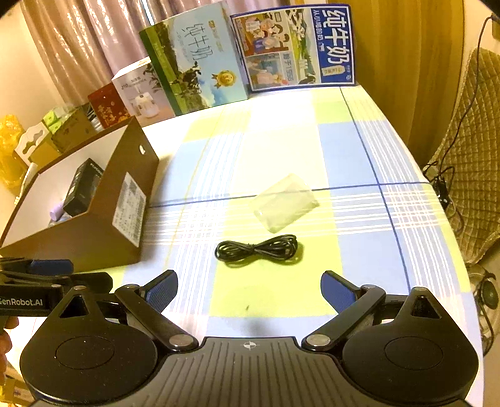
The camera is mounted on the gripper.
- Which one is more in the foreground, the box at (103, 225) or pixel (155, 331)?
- Pixel (155, 331)
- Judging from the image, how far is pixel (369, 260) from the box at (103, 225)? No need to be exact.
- 313 mm
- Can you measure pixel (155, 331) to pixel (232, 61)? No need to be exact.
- 558 mm
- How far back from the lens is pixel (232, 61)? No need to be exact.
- 455 mm
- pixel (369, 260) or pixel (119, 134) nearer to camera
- Pixel (369, 260)
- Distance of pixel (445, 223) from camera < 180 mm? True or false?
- False
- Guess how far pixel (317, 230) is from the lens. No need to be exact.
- 276 mm
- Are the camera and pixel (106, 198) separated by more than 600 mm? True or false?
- False
